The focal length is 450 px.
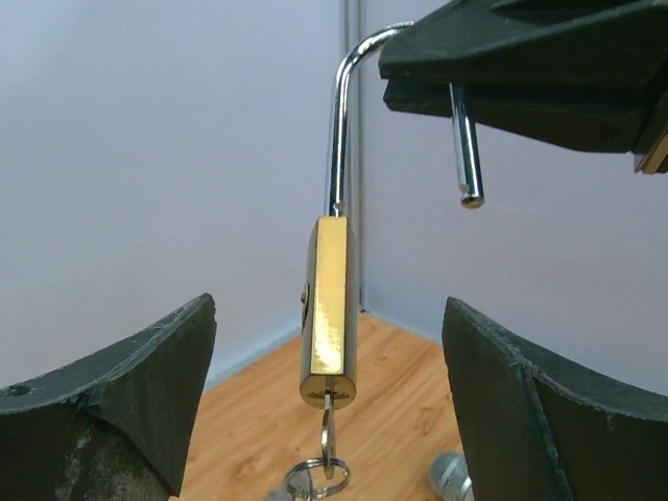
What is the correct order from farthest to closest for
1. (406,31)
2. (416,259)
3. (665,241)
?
(416,259) → (665,241) → (406,31)

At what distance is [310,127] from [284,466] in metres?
0.50

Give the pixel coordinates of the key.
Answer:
(327, 410)

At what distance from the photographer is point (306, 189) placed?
76.5cm

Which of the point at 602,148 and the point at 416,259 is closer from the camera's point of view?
the point at 602,148

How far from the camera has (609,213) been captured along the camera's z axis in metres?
0.58

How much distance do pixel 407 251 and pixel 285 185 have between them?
25.0 cm

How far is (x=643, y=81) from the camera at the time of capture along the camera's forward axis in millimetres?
123

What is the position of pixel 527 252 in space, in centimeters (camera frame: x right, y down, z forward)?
(28.6, 0.2, 66.6)

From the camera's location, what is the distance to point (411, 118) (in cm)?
72.5

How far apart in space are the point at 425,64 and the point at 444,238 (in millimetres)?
639

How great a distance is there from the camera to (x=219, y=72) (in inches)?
23.35

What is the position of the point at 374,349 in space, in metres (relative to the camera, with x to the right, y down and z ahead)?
(0.066, 0.162, 0.739)

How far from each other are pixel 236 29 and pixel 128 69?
16.1cm

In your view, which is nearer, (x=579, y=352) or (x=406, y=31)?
(x=406, y=31)

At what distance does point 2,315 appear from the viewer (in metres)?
0.47

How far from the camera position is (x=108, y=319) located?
55.4 centimetres

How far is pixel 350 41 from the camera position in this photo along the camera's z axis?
0.73m
